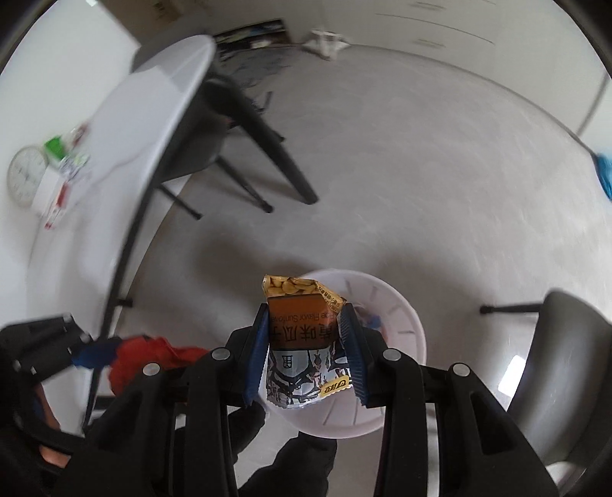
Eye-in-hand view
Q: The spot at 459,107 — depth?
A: 89.6 centimetres
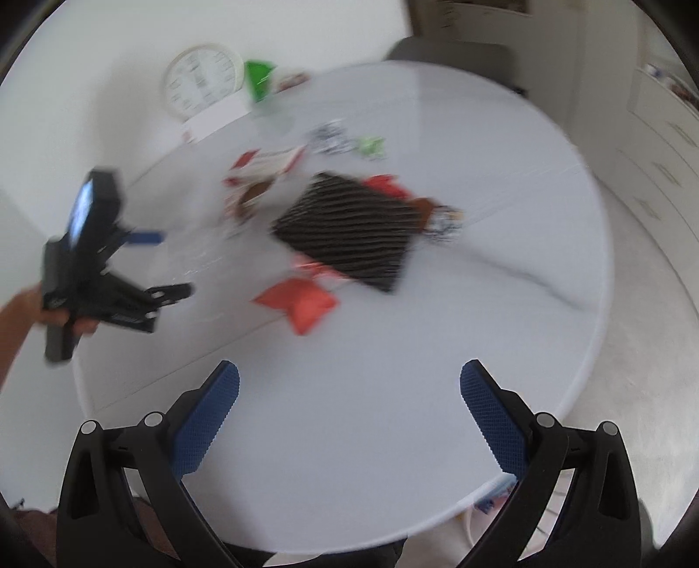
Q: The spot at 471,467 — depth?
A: 16.9 centimetres
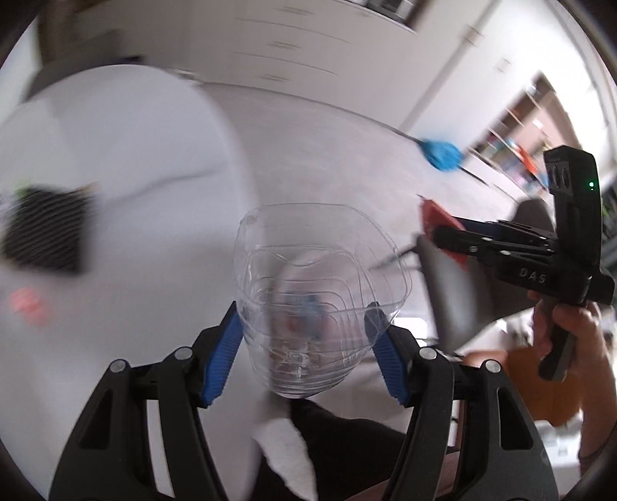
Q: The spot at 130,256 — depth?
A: 20.0 centimetres
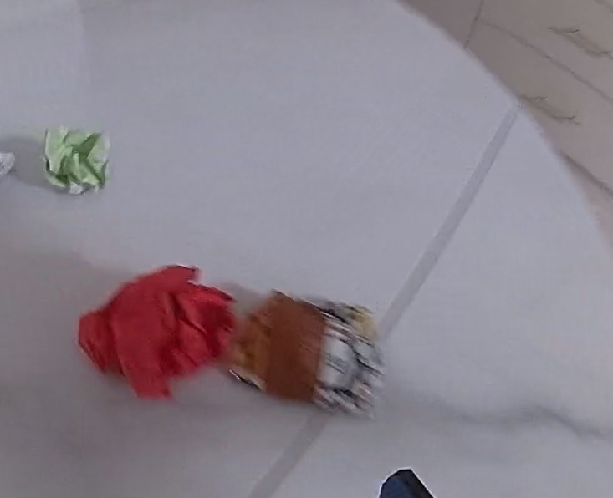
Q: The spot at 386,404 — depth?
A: 20.9 centimetres
